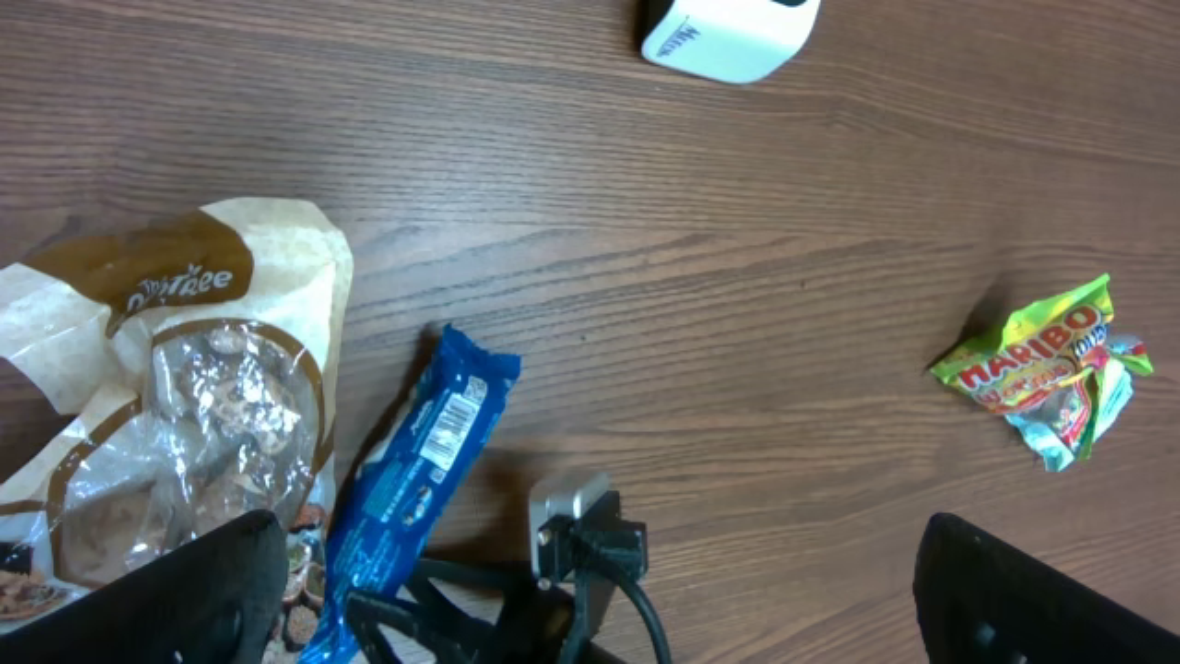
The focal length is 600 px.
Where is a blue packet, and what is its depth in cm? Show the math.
Location: (415, 467)
Edge pixels: (355, 478), (433, 523)
Apparent size = √((433 - 355)² + (523 - 478)²) = 90 px
True size ≈ 4.5 cm
Distance = focal length × true size / apparent size = 600 × 4.5 / 90 = 30.0 cm
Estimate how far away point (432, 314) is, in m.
0.327
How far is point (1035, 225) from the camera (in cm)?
52.4
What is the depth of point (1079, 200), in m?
0.547
